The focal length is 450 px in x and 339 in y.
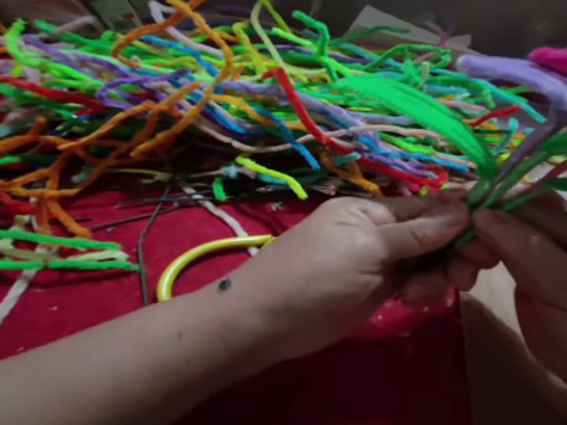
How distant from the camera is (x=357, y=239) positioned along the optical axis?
0.561 feet

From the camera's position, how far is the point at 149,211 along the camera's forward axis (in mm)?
317

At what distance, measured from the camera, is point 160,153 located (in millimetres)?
358

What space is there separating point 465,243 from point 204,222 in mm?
187

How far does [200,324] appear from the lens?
6.82 inches

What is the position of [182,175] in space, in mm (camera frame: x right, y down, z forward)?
(-71, -37, 341)

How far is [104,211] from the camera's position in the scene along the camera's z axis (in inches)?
12.64

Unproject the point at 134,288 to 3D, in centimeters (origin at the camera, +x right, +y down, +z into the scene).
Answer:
(-8.2, 5.6, 28.1)

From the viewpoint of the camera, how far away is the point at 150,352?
0.567 feet

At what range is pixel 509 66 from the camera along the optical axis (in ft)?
0.432

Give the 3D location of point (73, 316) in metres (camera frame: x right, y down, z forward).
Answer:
(-0.107, 0.071, 0.268)

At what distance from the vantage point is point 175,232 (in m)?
0.310

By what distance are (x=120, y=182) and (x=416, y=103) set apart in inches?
9.31

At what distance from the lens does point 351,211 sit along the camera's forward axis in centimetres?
19.1
